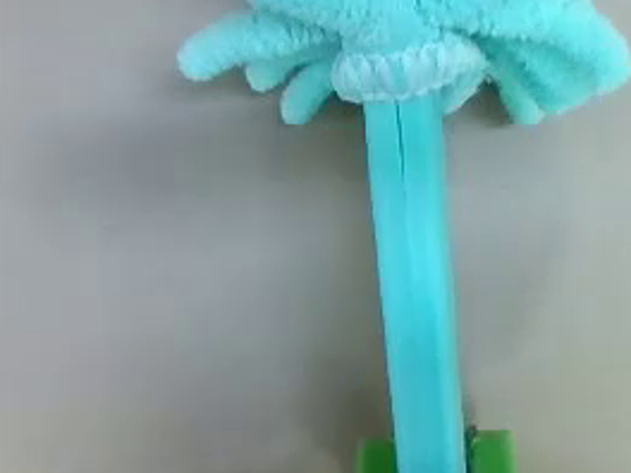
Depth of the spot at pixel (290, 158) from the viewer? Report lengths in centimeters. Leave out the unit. 16.4
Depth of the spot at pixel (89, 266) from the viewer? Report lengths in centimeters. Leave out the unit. 16.3
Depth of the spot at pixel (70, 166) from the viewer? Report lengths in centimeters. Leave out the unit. 16.2
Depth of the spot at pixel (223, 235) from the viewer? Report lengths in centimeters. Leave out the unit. 16.4
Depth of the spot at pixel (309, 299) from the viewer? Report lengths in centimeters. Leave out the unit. 16.6
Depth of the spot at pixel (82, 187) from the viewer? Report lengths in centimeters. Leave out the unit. 16.2
